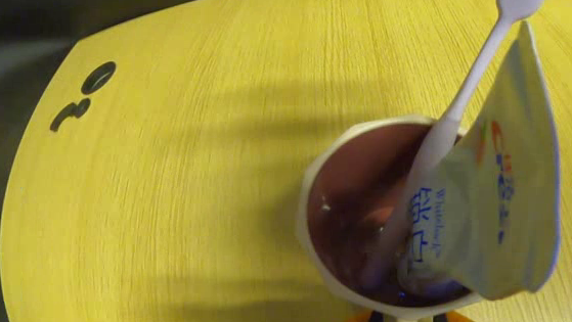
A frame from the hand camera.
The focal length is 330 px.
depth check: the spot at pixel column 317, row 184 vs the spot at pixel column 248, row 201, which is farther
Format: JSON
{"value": "spot at pixel column 248, row 201"}

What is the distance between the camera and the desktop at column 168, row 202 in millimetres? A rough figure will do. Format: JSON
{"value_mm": 234}

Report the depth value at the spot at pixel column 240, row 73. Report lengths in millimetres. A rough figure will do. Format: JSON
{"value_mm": 289}

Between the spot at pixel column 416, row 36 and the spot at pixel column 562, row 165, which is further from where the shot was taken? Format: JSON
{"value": "spot at pixel column 416, row 36"}

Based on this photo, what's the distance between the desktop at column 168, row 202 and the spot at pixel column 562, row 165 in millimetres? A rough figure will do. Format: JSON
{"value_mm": 297}

